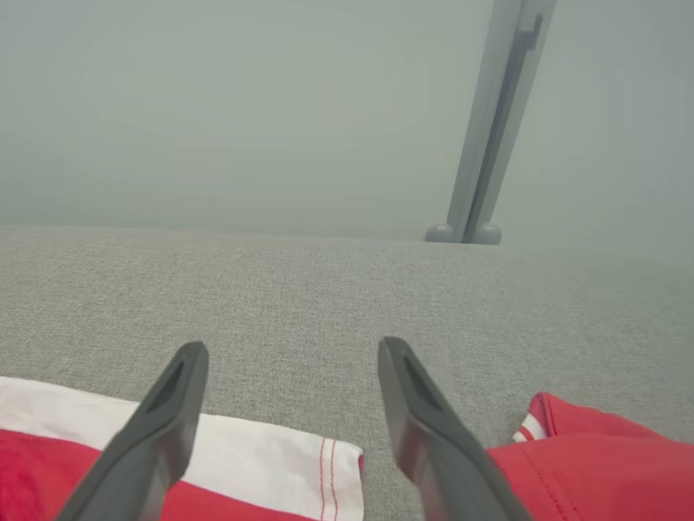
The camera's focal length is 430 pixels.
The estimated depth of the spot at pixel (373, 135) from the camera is 24.5 in.
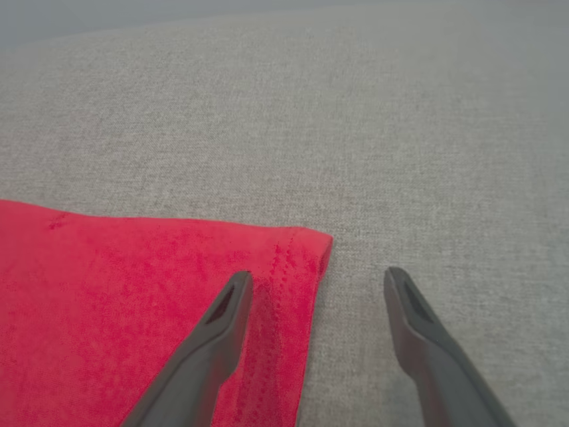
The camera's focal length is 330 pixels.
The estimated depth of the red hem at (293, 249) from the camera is 4.7 in.
